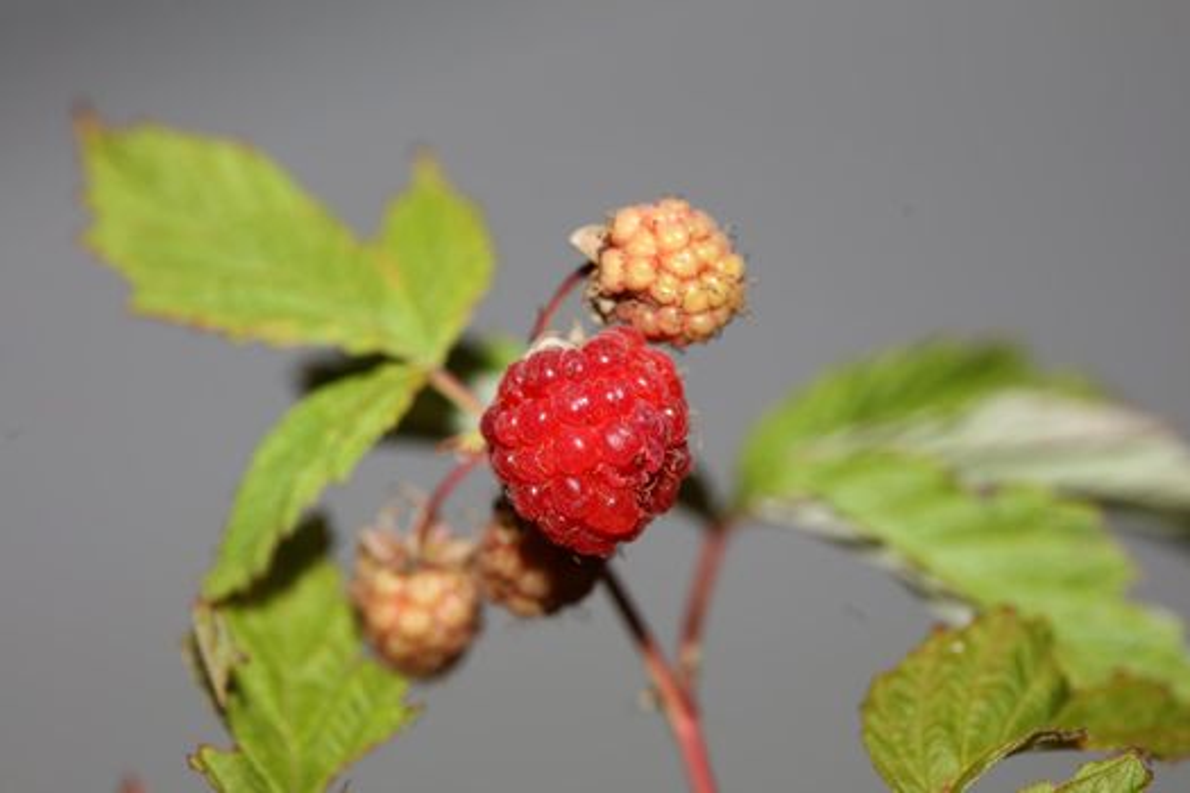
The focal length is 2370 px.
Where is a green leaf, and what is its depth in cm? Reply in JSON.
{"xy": [236, 243], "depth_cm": 20.2}
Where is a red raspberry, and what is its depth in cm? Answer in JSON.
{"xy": [590, 438], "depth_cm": 16.7}
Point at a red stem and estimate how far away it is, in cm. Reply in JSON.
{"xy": [701, 603], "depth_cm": 20.9}
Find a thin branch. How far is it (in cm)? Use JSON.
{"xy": [445, 495], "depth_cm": 18.4}
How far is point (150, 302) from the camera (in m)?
0.195
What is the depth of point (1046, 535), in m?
0.213
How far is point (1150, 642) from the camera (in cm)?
20.4
